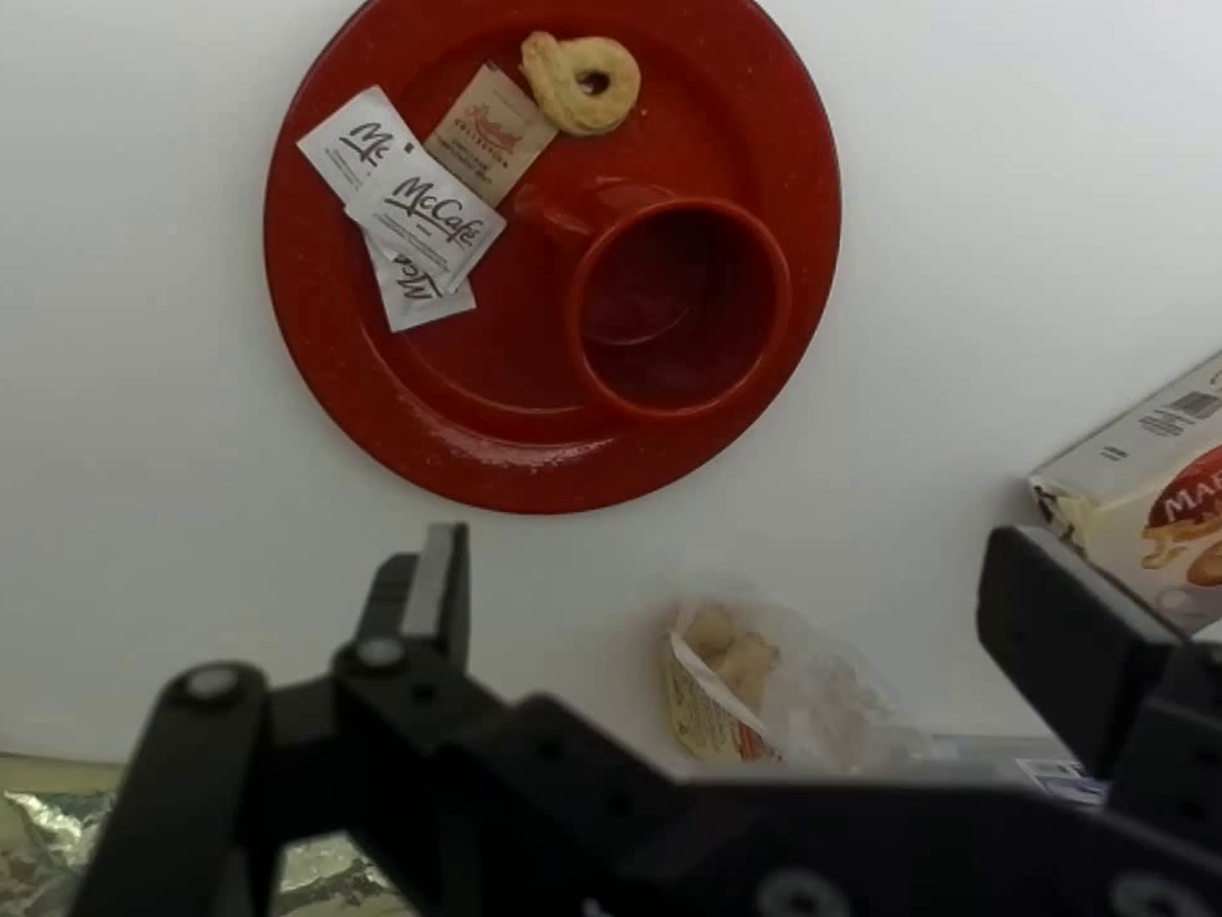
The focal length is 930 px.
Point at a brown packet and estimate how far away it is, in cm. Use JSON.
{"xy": [488, 133], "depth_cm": 40.6}
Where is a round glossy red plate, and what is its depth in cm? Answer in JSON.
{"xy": [329, 349], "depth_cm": 42.4}
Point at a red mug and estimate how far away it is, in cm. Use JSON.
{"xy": [676, 312], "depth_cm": 45.2}
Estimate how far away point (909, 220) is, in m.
0.456
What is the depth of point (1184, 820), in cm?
8.4
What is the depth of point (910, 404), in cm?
49.6
